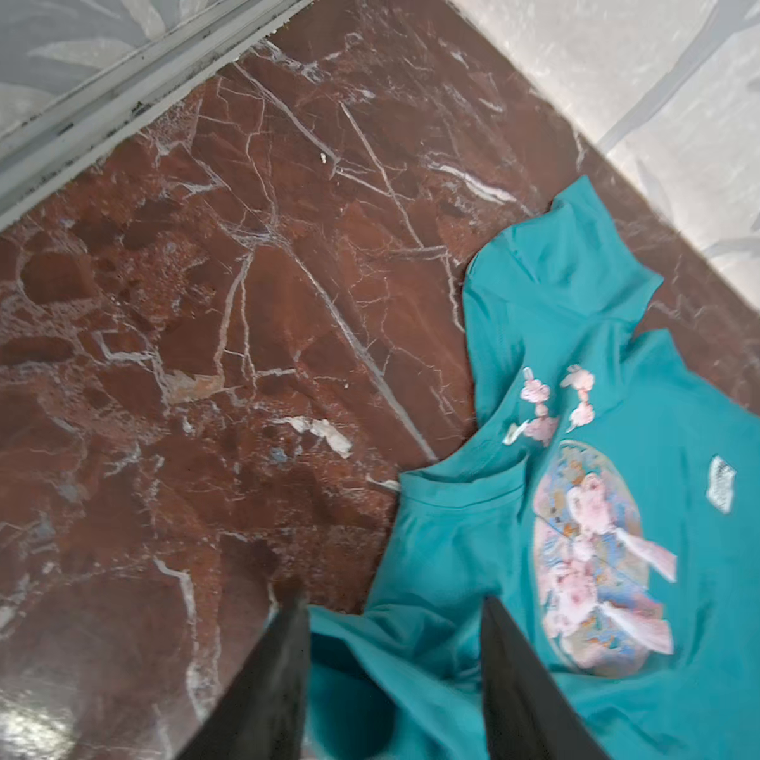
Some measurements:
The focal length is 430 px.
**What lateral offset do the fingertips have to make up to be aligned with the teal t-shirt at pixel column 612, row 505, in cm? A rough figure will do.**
Right 20 cm

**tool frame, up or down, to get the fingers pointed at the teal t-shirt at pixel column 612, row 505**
Down

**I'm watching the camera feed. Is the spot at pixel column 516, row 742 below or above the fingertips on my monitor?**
Below

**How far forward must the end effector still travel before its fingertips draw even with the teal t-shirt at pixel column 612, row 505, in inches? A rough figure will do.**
Approx. 9 in

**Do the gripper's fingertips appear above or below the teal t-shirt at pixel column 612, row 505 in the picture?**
Below

